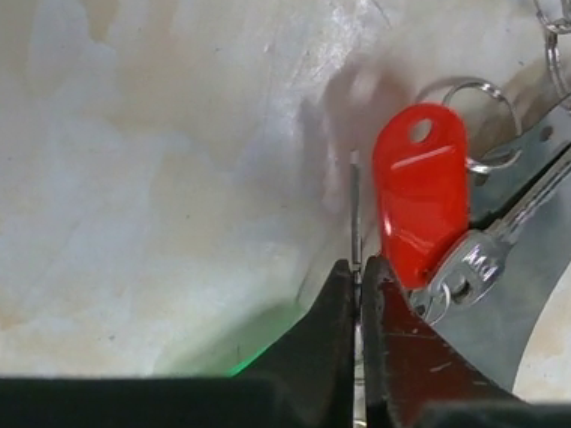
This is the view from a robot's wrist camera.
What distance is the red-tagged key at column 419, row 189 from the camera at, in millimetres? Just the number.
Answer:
139
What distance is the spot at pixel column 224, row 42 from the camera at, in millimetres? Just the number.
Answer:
130
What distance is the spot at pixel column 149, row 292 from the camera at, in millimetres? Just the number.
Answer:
153
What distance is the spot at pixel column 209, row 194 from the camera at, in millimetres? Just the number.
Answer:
146
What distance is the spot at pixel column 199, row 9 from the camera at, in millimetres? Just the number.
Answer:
126
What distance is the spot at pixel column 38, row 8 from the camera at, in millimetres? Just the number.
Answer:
119
